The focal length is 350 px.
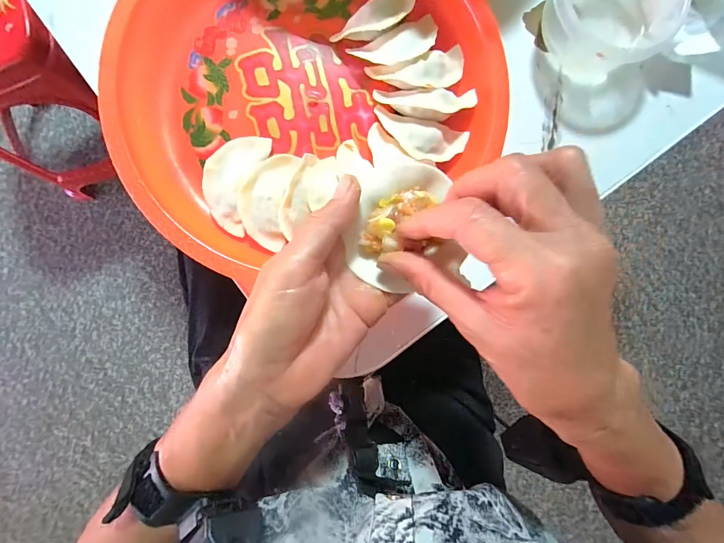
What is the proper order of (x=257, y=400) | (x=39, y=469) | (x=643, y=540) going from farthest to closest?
1. (x=39, y=469)
2. (x=643, y=540)
3. (x=257, y=400)

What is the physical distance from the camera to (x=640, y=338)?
966 millimetres

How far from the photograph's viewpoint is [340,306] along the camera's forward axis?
0.203 m

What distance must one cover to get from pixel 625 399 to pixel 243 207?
258 millimetres

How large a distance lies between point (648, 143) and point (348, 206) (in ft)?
0.963

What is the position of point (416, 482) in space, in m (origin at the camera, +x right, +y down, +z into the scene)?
(0.046, 0.178, 0.296)

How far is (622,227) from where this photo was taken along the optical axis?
0.971m

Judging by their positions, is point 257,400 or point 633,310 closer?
point 257,400

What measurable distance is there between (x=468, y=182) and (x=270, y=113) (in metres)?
0.192

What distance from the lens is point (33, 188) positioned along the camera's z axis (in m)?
0.919

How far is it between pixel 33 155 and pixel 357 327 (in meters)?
1.174

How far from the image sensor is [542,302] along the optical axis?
13.8 cm

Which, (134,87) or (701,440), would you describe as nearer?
(134,87)

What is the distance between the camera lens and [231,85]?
282mm

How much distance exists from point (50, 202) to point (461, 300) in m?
1.162

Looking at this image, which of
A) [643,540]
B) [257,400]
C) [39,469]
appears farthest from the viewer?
[39,469]

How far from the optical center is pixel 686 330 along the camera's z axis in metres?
0.955

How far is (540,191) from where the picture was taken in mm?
146

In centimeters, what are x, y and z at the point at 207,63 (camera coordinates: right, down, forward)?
(-12.5, -16.8, 28.3)

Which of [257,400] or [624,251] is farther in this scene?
[624,251]

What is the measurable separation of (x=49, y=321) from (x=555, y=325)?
1.169m

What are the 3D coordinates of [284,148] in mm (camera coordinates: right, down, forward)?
(-62, -99, 282)

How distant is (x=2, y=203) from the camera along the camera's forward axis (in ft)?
3.012
